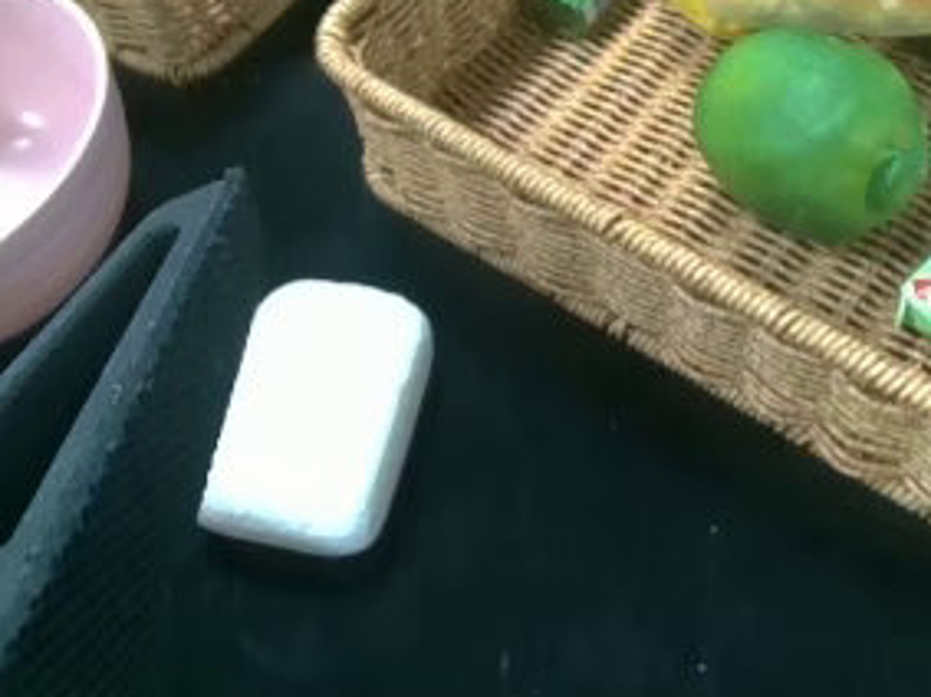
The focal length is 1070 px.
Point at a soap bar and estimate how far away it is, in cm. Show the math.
Position in the image: (330, 379)
Edges: (283, 545), (357, 286)
Size in pixels = √((357 - 283)² + (545 - 286)²) = 269 px
Actual size ≈ 8.6 cm
Distance from the camera = focal length × actual size / size in pixels = 1070 × 8.6 / 269 = 34.2 cm
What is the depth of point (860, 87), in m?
0.32
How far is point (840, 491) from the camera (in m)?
0.33
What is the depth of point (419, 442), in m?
0.35
